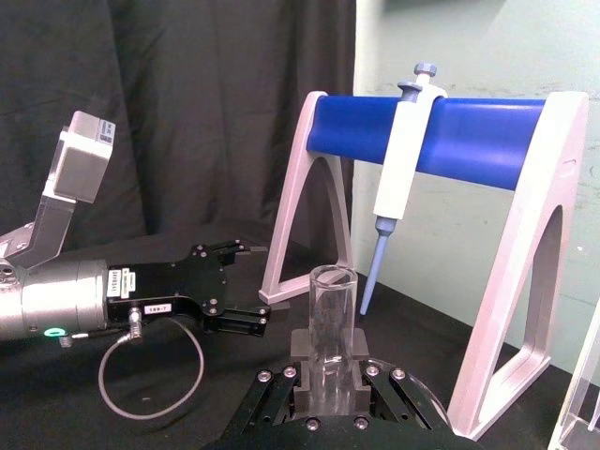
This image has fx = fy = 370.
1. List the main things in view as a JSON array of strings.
["pipette", "pipette stand", "clear cylindrical vessel", "robot arm", "grippers", "cable", "dark curtain", "black work surface"]
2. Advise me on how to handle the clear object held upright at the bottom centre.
Grip it gently and keep it upright, since it looks breakable and could crack if squeezed or knocked.
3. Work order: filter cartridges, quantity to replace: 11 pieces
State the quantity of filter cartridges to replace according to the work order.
The work order calls for 11 pieces to be replaced.
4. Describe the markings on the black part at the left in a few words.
White stickers with dark print
5. Report the depth value at the tube at (333,318). Answer in centimeters.
13.8 cm
